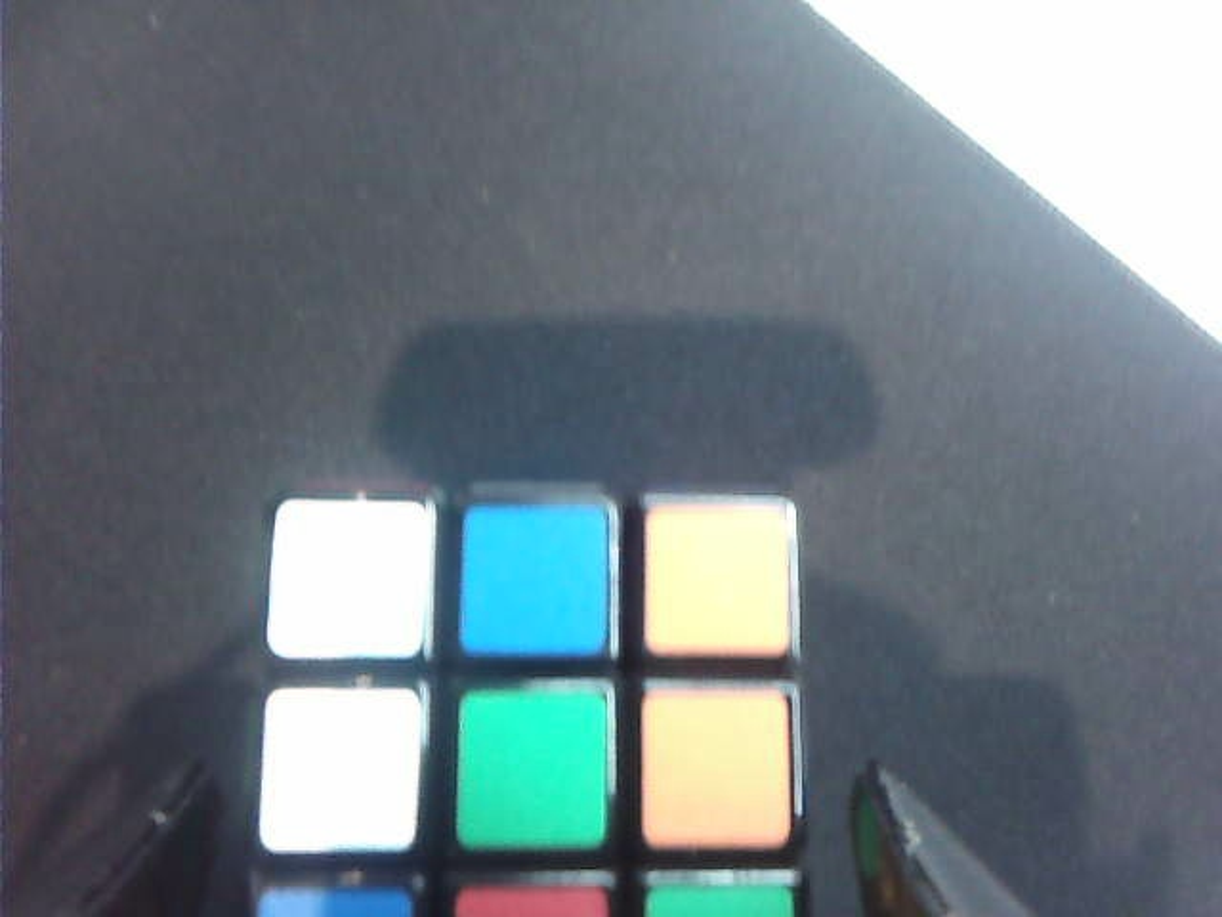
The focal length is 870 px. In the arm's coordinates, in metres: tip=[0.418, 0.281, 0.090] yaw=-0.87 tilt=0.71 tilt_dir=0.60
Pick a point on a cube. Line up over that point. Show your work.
Cube: at (535, 690)
Going straight down, the gripper lands at: (540, 793)
Error right in the picture ≈ -0.001 m
Error up in the picture ≈ 0.011 m
Picture right, in the arm's axes = (cos(yaw), sin(yaw)) = (cos(-0.87), sin(-0.87)) = (0.645, -0.764)
Picture up, in the arm's axes = (-sin(yaw), cos(yaw)) = (0.764, 0.645)
Move = error right × picture right + error up × picture up = -0.001 × (0.645, -0.764) + 0.011 × (0.764, 0.645) = (0.008, 0.008) m
Goal = tip + move = (0.418, 0.281) + (0.008, 0.008) = (0.426, 0.289) m
Distance to move = √(0.008² + 0.008²) = 0.011 m
Lined up before moving (within 0.02 m)? 0.011 < 0.02, so yes
